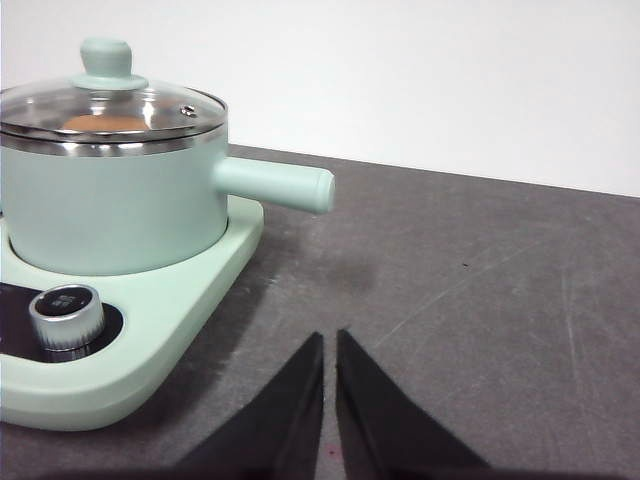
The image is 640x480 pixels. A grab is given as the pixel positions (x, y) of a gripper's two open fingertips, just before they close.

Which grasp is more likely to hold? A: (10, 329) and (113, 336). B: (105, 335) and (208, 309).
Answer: A

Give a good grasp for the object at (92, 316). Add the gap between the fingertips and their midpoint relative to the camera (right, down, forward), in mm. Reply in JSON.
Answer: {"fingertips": [[9, 338], [124, 311]], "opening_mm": 55, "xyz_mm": [-138, 46, 243]}

